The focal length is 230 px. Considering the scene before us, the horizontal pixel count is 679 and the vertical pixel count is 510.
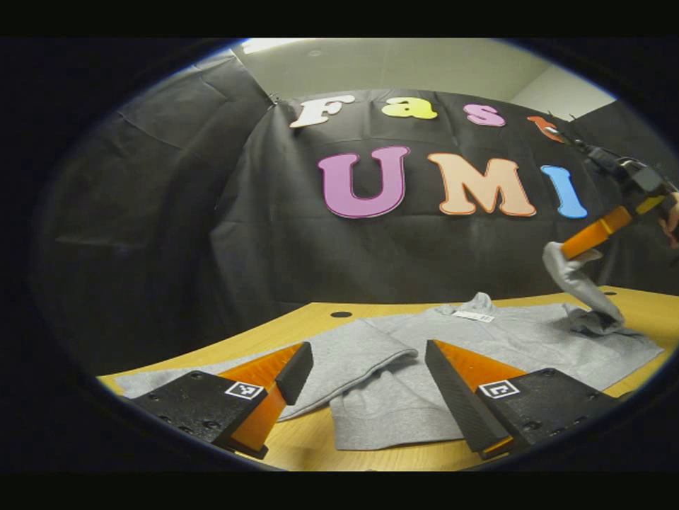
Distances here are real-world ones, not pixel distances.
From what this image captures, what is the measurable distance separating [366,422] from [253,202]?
0.760 metres

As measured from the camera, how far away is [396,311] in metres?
0.557

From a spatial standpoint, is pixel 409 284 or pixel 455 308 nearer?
pixel 455 308

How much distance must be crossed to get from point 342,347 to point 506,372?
0.748 feet

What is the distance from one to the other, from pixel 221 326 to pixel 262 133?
0.840 metres

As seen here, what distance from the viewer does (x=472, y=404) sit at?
0.057 metres

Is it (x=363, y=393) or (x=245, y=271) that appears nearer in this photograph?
(x=363, y=393)

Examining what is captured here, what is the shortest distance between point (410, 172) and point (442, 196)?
12.7 centimetres

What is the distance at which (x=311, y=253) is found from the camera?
69.1cm

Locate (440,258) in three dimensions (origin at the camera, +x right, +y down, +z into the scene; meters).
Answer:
(0.285, 0.010, 0.592)

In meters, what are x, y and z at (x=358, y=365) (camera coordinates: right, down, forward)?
(0.017, 0.130, 0.209)

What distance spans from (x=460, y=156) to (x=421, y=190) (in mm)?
204

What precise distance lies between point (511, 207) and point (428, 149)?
340 millimetres

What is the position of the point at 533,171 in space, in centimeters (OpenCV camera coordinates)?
(64.5, -33.6, 50.7)

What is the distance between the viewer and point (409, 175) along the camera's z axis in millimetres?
616

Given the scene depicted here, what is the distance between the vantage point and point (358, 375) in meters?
0.185

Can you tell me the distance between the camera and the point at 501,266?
1.791 ft

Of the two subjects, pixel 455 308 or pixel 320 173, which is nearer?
pixel 455 308

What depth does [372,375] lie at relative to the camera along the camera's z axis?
0.199 metres

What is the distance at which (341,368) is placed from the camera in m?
0.211

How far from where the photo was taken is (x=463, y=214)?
0.573 m
